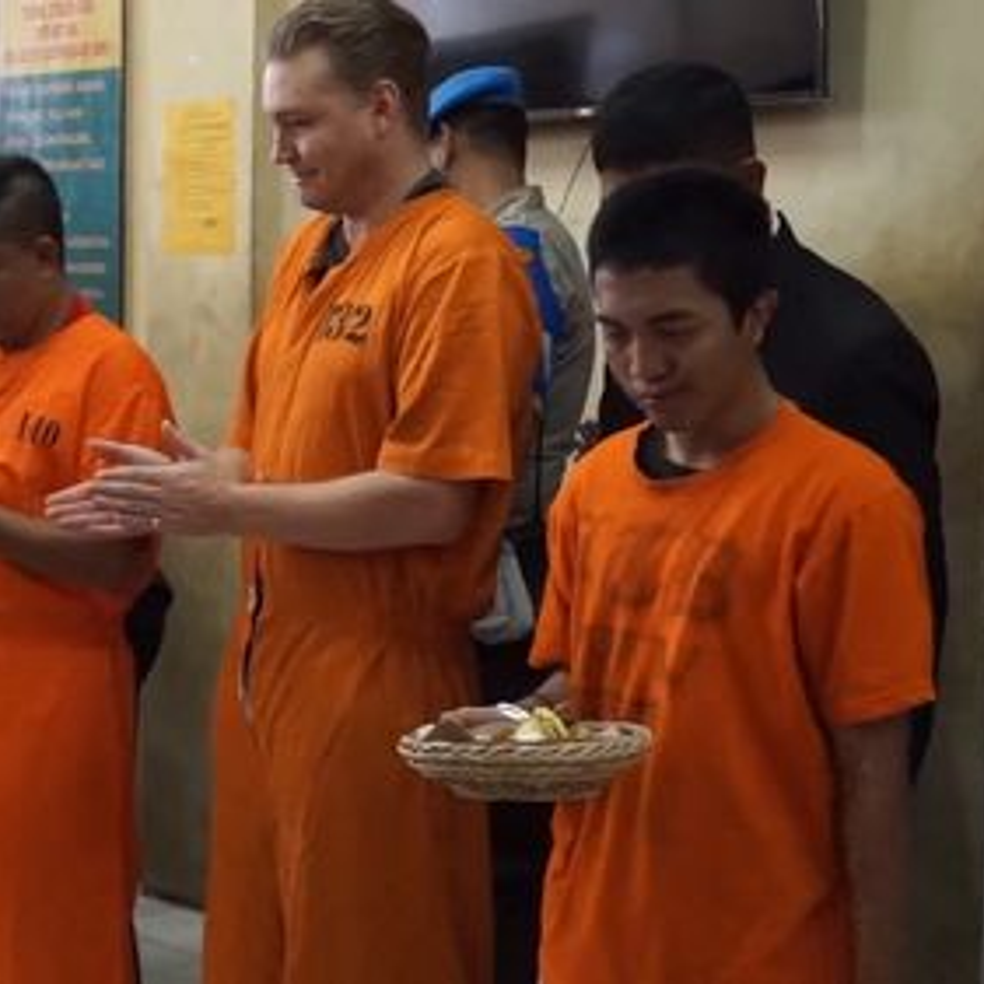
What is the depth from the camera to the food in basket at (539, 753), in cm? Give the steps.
Edges: (397, 752), (647, 752)
Real size parallel to the image plane ≈ 22.4 cm
Size in the image = 647 - 397 = 250 px
Focal length ≈ 2180 px
Depth = focal length × real size / size in the image = 2180 × 22.4 / 250 = 195.3 cm
